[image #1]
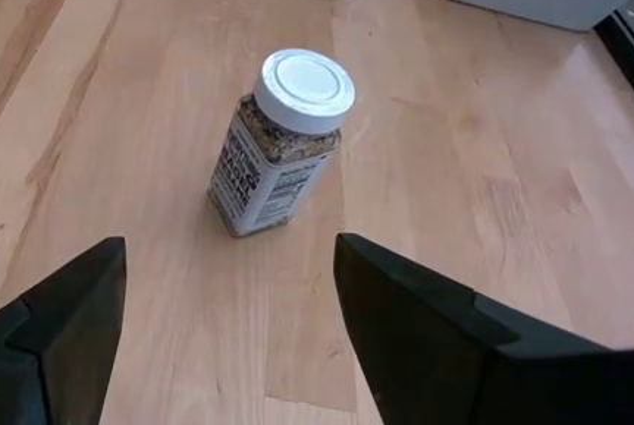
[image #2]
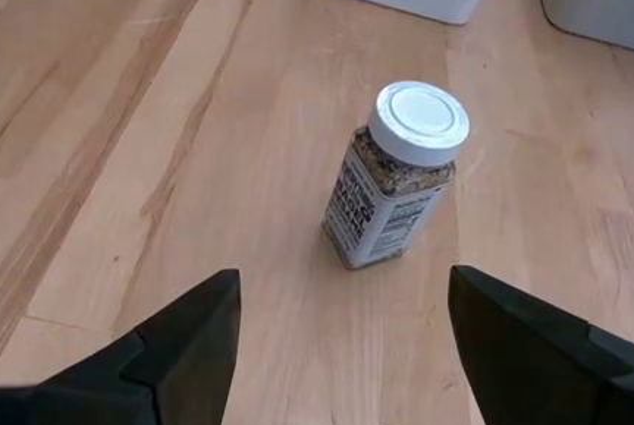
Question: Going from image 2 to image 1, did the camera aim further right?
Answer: yes

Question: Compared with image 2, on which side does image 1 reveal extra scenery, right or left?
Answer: right

